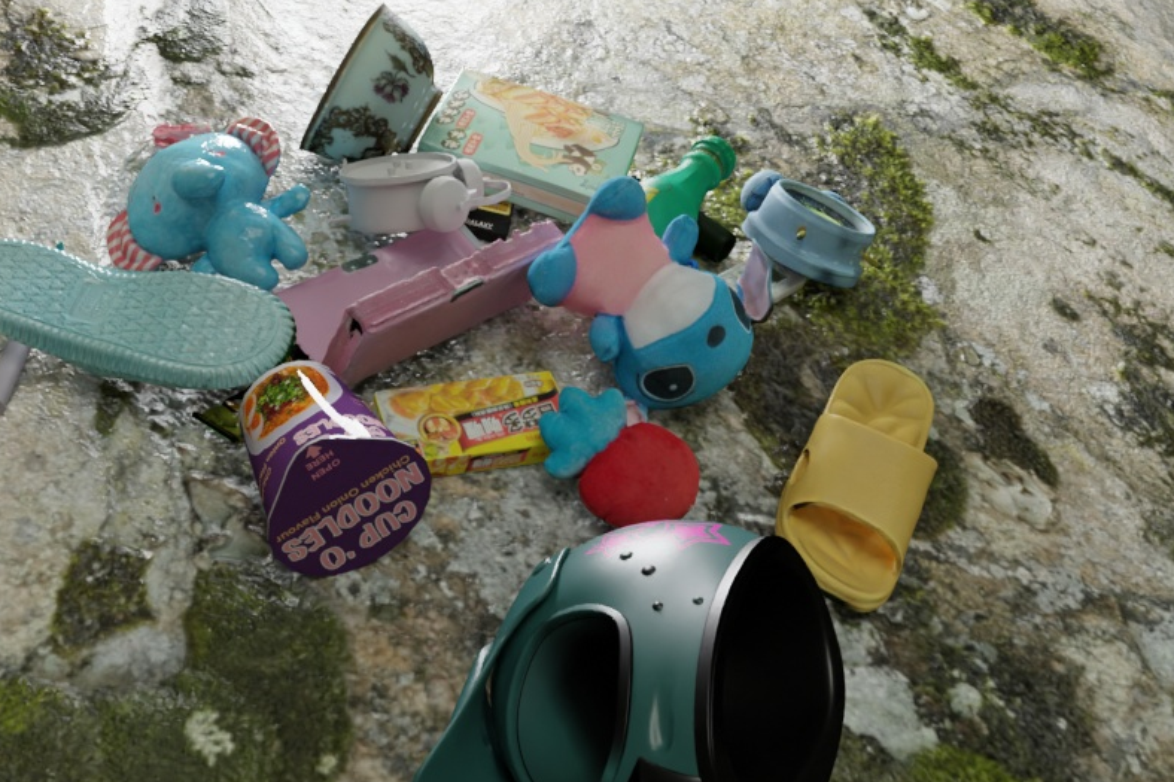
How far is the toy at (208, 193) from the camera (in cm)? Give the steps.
Edges: (106, 245), (305, 245)
Real size: about 16.8 cm
Apparent size = 305 - 106 = 199 px
Focal length: about 1370 px
Distance = focal length * real size / apparent size = 1370 * 16.8 / 199 = 115.7 cm
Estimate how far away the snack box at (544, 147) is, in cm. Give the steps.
Edges: (435, 111), (626, 174)
Real size: about 19.5 cm
Apparent size = sqrt((626 - 435)^2 + (174 - 111)^2) = 201 px
Distance = focal length * real size / apparent size = 1370 * 19.5 / 201 = 132.9 cm
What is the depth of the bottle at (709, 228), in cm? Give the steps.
Edges: (650, 187), (728, 257)
Real size: about 10.1 cm
Apparent size = sqrt((728 - 650)^2 + (257 - 187)^2) = 105 px
Distance = focal length * real size / apparent size = 1370 * 10.1 / 105 = 131.8 cm
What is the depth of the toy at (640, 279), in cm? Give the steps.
Edges: (577, 219), (728, 384)
Real size: about 18.4 cm
Apparent size = sqrt((728 - 577)^2 + (384 - 219)^2) = 224 px
Distance = focal length * real size / apparent size = 1370 * 18.4 / 224 = 112.5 cm
